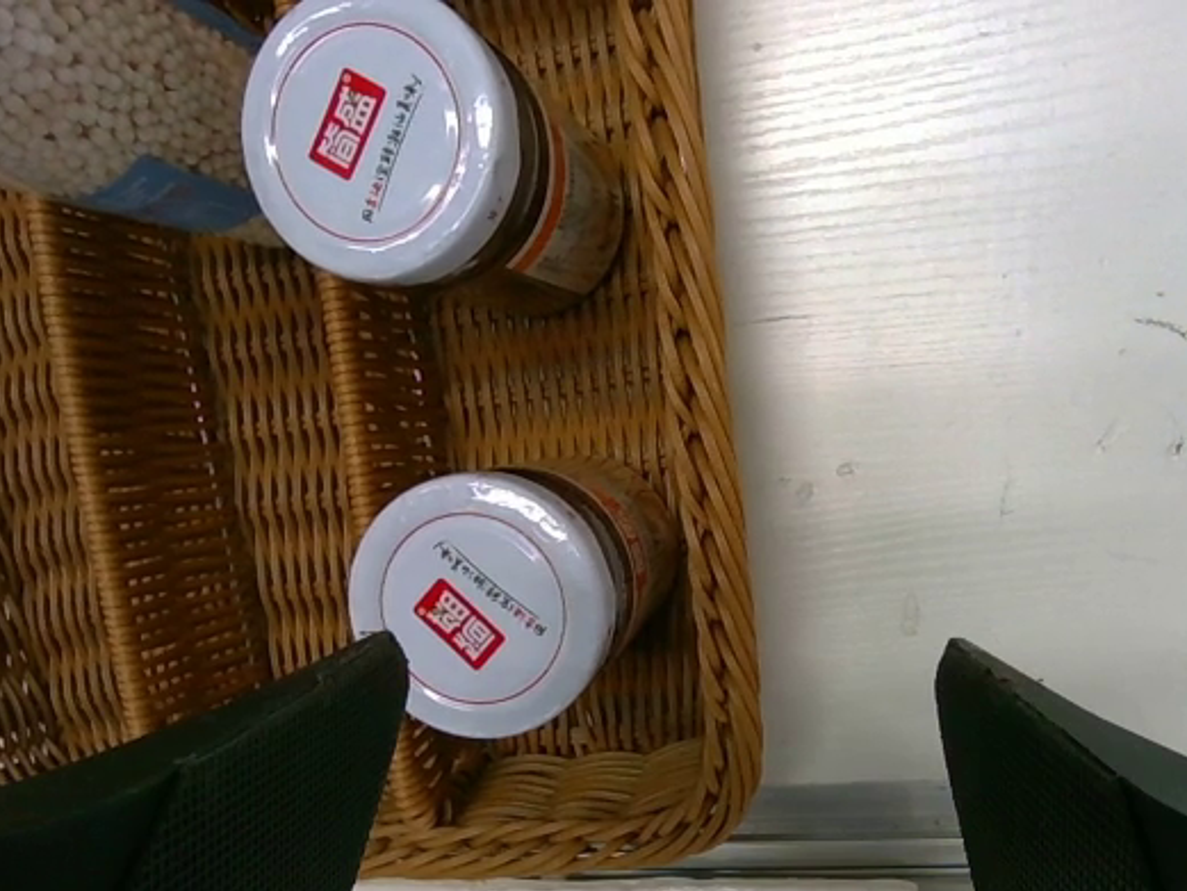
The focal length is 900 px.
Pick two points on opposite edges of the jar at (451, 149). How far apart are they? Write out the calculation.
Real size ≈ 10.0 cm
Edges: (245, 116), (618, 177)
Size in the image = √((618 − 245)² + (177 − 116)²) = 378 px
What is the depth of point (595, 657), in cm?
20.0
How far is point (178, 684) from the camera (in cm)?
28.5
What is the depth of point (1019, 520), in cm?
27.9
